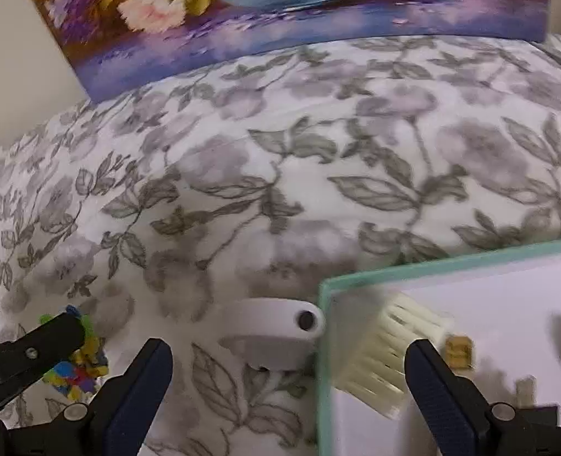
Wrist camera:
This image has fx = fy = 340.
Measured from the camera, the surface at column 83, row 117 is 39.4 cm away.
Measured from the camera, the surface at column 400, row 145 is 23.2 cm away.
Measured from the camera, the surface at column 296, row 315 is 15.2 cm away.
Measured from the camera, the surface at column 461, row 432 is 6.4 cm away.
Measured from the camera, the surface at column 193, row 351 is 19.9 cm away.
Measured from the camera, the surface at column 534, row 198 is 18.6 cm away.
